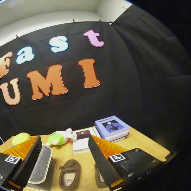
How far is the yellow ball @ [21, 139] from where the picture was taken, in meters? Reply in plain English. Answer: The z-distance from the camera to the yellow ball @ [21, 139] is 0.446 meters.
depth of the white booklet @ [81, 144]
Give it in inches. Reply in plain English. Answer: Measured from the camera, the white booklet @ [81, 144] is 19.1 inches away.
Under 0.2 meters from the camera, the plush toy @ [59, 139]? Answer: No.
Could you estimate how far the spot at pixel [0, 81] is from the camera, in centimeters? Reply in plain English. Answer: The spot at pixel [0, 81] has a depth from the camera of 60.1 centimeters.
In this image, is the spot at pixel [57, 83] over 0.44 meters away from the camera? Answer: Yes.
